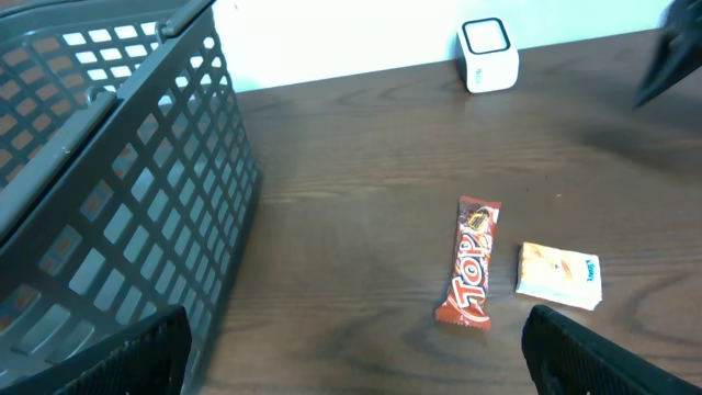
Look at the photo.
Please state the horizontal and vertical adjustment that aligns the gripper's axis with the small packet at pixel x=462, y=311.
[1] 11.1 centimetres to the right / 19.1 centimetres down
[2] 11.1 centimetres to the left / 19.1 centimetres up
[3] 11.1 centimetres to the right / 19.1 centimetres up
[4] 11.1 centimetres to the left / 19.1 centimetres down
1
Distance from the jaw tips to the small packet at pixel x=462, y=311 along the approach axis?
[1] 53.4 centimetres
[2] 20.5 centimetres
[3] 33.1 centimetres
2
